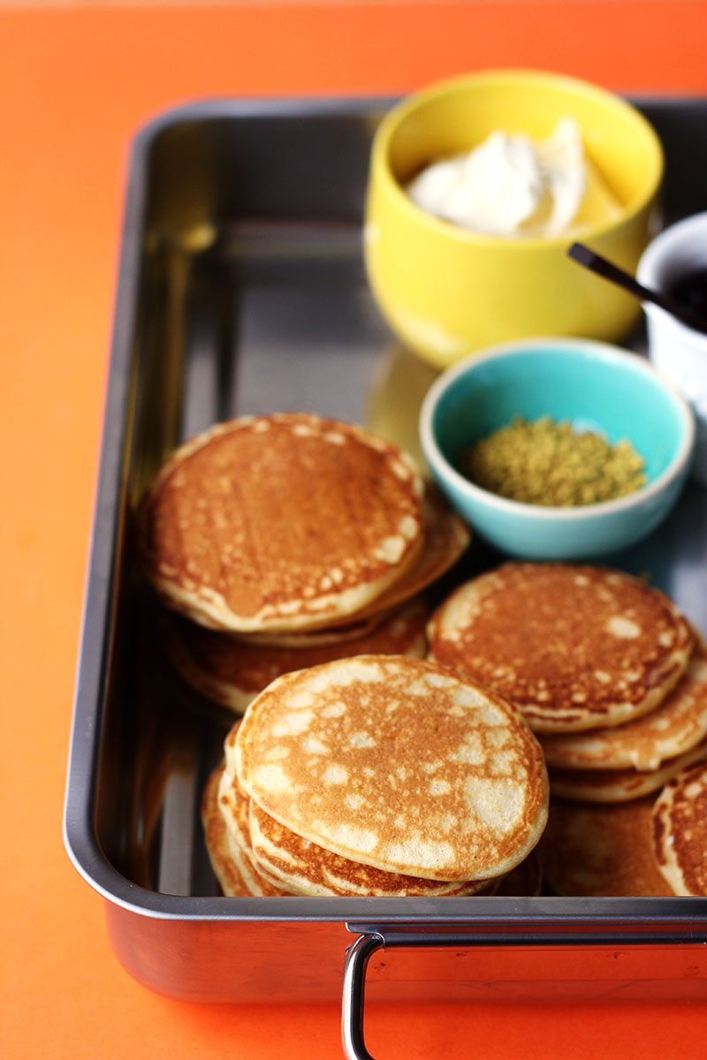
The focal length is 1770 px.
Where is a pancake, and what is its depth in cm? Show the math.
Position in the image: (397, 767)
Endpoints: (240, 725), (546, 811)
Size in the image = sqrt((546 - 240)**2 + (811 - 725)**2) = 318 px
Real size ~ 8.7 cm
Depth = focal length * real size / size in the image = 1770 * 8.7 / 318 = 48.4 cm
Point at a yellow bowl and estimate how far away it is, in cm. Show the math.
Position in the image: (489, 269)
Endpoints: (387, 320), (631, 106)
Size in the image = sqrt((631 - 387)**2 + (320 - 106)**2) = 325 px
Real size ~ 11.4 cm
Depth = focal length * real size / size in the image = 1770 * 11.4 / 325 = 62.1 cm
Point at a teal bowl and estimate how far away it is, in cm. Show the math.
Position in the image: (581, 402)
Endpoints: (420, 417), (689, 461)
Size in the image = sqrt((689 - 420)**2 + (461 - 417)**2) = 273 px
Real size ~ 9.3 cm
Depth = focal length * real size / size in the image = 1770 * 9.3 / 273 = 60.3 cm
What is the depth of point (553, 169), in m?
0.62
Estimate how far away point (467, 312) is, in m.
0.61
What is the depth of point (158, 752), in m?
0.55
